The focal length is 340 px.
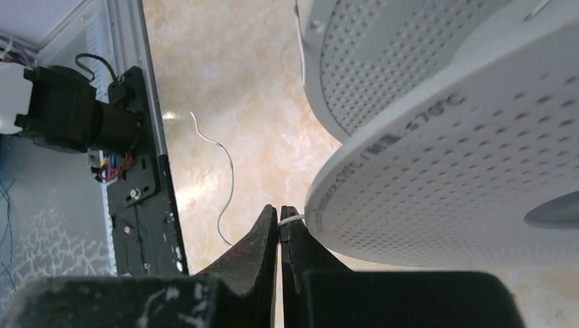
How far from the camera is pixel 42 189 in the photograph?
57.4 cm

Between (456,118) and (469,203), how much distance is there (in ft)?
0.136

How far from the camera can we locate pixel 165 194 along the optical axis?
433mm

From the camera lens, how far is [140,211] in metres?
0.448

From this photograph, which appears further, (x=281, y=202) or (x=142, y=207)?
(x=142, y=207)

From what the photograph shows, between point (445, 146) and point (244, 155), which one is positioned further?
point (244, 155)

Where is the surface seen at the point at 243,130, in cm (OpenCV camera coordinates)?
(-5.2, -3.8, 38.8)

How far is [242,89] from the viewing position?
39.9 cm

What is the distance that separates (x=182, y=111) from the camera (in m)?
0.444

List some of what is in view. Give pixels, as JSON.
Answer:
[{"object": "hair-thin whitish wire", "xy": [232, 180]}]

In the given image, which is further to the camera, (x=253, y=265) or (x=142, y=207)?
(x=142, y=207)

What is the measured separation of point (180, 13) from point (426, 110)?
0.496 metres

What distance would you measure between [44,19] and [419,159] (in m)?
0.772

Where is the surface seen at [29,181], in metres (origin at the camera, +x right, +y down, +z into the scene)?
(-0.465, 0.031, 0.598)

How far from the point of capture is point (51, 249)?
0.532m

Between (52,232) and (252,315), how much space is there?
2.041 ft

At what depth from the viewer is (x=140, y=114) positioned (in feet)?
1.531

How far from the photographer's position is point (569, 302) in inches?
8.90
